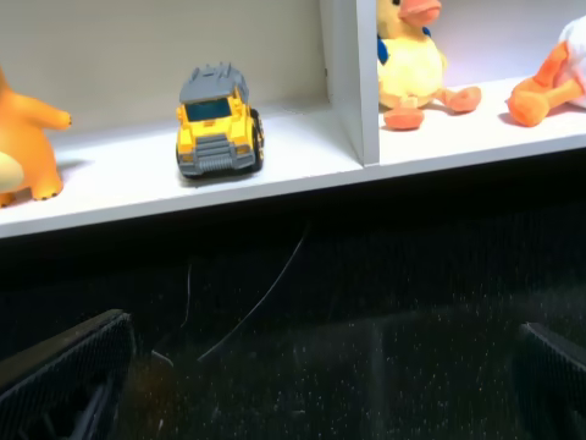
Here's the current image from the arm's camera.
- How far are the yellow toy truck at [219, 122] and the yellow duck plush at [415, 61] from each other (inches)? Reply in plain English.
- Straight-line distance, the yellow toy truck at [219, 122] to the yellow duck plush at [415, 61]: 7.6 inches.
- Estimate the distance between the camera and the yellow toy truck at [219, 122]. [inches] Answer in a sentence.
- The distance from the camera to the yellow toy truck at [219, 122] is 11.7 inches.
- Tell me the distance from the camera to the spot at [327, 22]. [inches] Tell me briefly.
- The depth of the spot at [327, 22] is 14.5 inches.
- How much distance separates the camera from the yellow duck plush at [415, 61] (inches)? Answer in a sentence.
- The distance between the lens and the yellow duck plush at [415, 61] is 14.2 inches.
